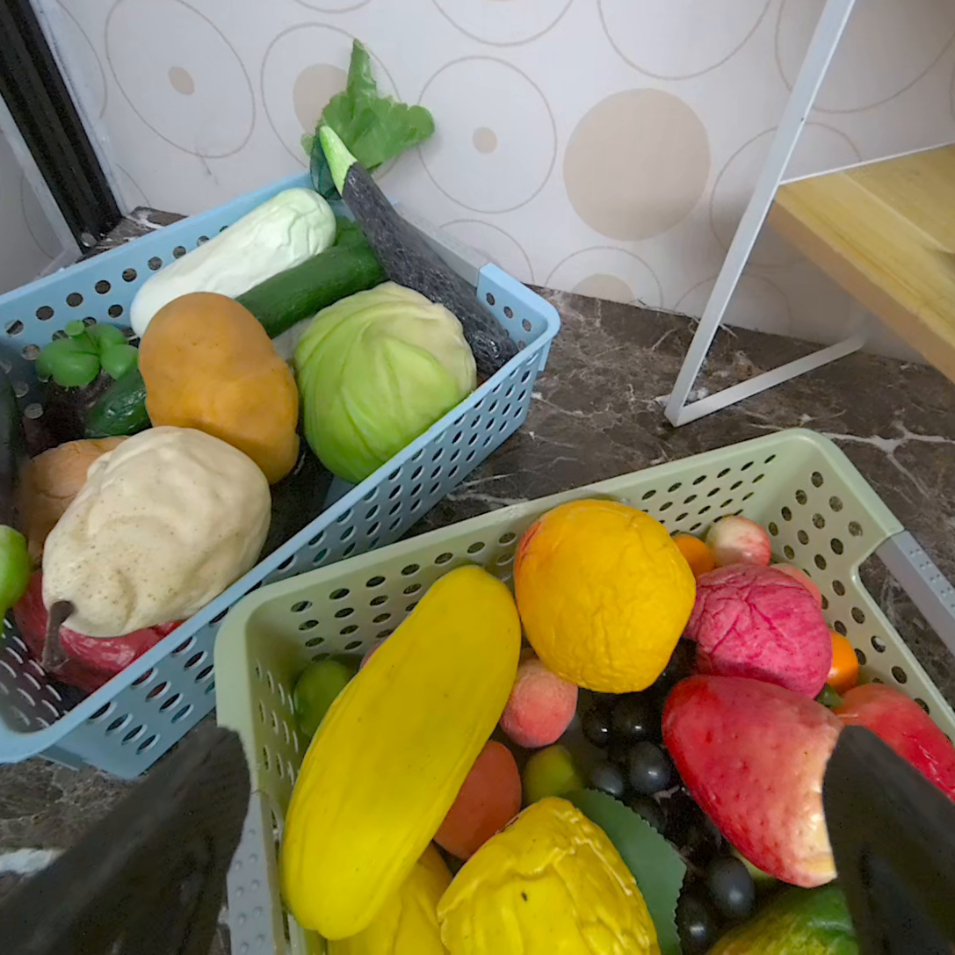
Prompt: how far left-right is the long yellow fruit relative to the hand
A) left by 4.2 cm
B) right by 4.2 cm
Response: A

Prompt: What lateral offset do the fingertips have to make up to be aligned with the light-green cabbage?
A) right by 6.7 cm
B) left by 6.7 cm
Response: B

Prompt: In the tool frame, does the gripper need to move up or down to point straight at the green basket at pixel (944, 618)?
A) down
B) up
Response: A

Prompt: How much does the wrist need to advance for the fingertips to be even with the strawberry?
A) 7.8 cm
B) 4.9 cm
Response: A

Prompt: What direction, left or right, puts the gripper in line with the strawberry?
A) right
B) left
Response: A

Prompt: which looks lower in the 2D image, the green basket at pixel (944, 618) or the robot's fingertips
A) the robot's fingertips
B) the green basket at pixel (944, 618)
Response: A

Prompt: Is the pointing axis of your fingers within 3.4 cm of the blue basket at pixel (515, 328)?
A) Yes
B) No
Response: A

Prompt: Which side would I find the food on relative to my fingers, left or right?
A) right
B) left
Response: A

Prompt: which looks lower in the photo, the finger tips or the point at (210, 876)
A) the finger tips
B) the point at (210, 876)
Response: B

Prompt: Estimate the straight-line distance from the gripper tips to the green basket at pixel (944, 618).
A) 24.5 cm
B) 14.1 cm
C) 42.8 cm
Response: A

